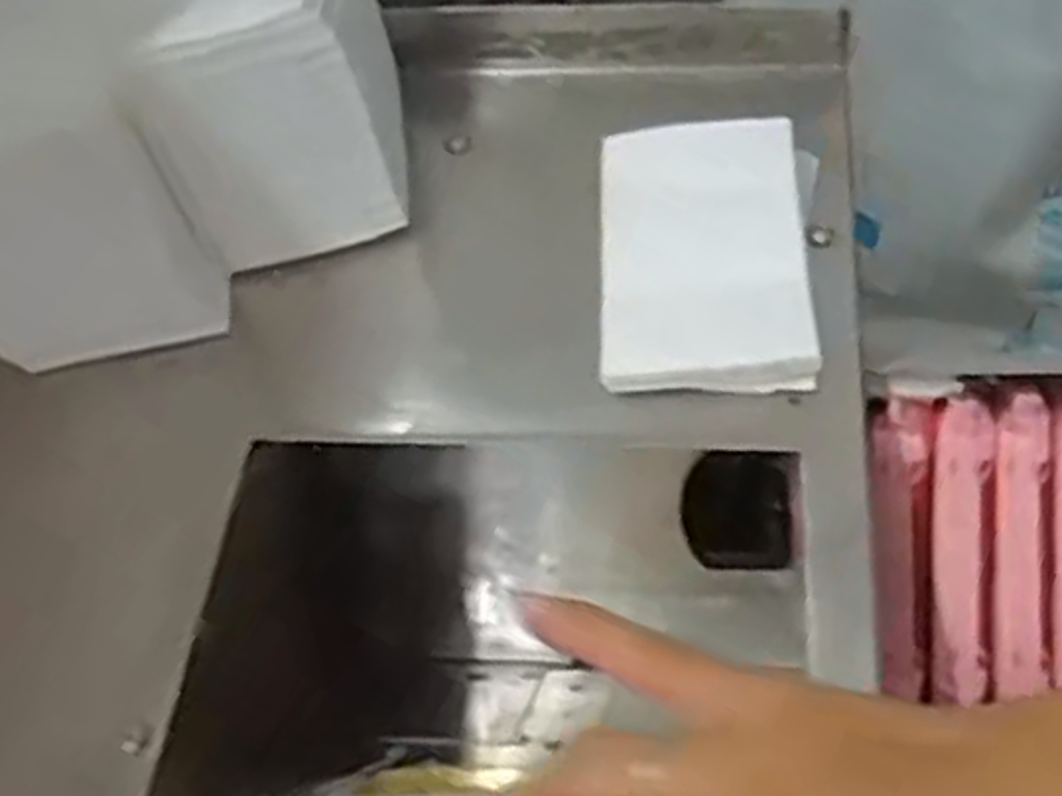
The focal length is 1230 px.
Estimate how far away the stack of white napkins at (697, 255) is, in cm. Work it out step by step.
Edge pixels: (710, 121), (710, 392)
Physical span ≈ 8.9 cm
Span in the image = 392 - 121 = 271 px
Depth = focal length · physical span / span in the image = 1230 · 8.9 / 271 = 40.4 cm
